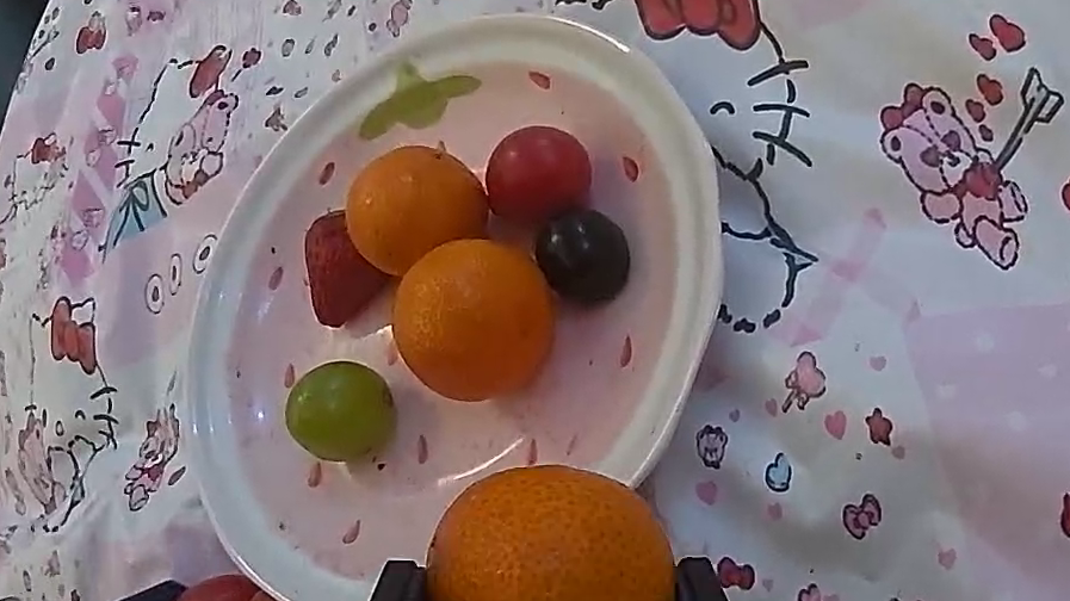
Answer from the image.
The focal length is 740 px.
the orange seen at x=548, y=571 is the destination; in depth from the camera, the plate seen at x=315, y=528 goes closer
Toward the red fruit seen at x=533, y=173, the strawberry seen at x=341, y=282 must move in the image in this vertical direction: up.
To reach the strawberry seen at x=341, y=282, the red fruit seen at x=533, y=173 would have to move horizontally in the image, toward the left.
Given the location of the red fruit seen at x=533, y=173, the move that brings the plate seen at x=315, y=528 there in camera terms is 6.9 cm right, 10.4 cm up and 2.2 cm back.
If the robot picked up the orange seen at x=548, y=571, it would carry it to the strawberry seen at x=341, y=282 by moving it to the left in the frame.
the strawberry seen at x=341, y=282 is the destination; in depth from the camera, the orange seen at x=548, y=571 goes farther
